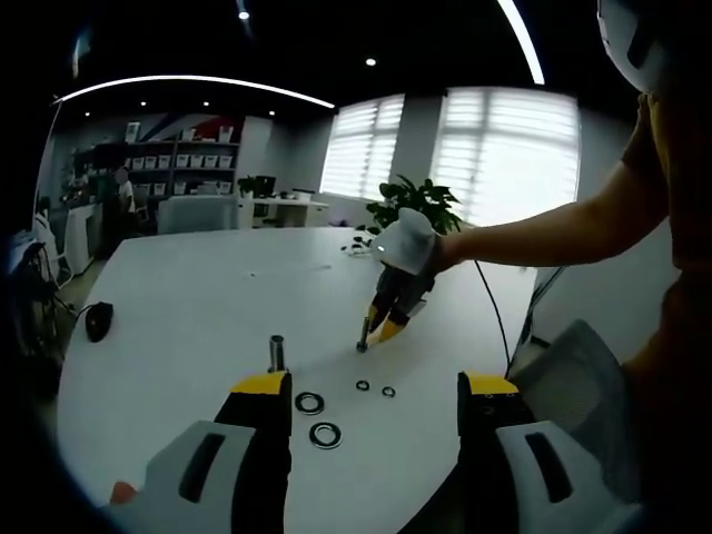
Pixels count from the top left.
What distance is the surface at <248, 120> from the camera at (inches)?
approximately 150.0 in
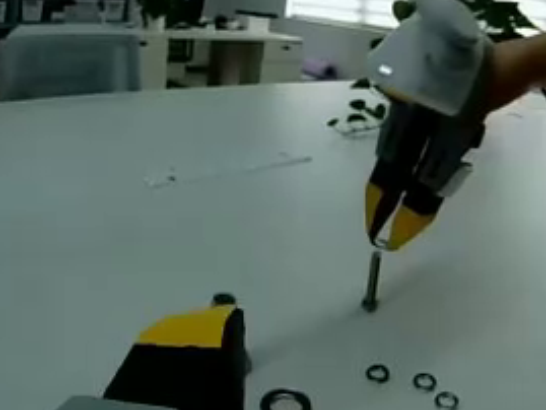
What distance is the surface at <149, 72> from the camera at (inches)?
approximately 104.7 in
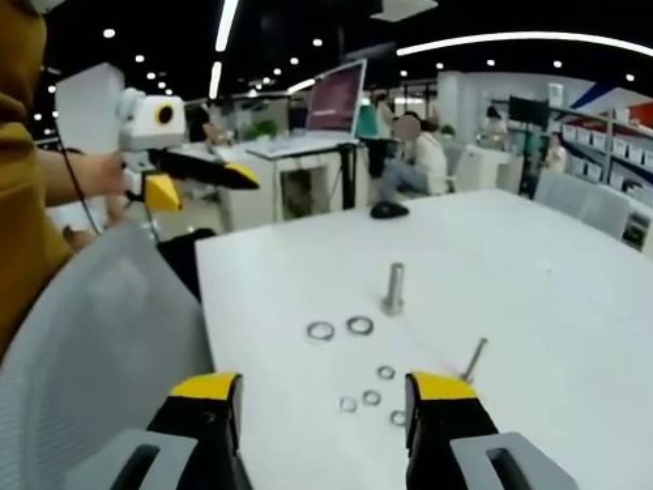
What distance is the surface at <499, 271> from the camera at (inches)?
approximately 17.2 in
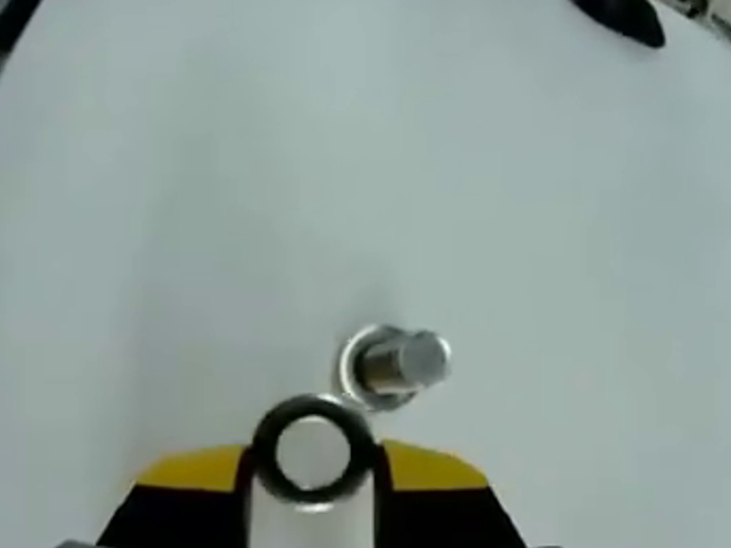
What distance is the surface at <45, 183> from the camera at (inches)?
approximately 7.1 in
